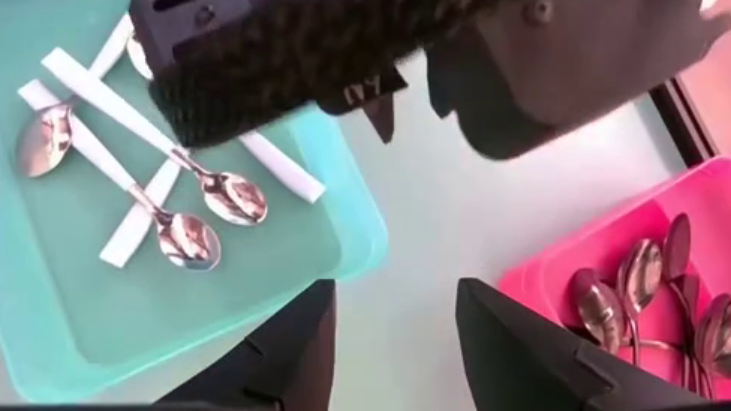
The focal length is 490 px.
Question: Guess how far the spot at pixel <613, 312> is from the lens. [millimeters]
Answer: ~352 millimeters

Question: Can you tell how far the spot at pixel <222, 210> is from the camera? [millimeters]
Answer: ~309 millimeters

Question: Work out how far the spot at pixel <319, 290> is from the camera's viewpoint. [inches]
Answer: ~3.9 inches

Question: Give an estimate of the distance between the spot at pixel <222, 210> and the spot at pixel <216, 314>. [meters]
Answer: ~0.065 meters

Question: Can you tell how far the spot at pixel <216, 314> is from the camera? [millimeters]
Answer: ~300 millimeters

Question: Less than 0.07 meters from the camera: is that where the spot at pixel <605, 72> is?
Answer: nope

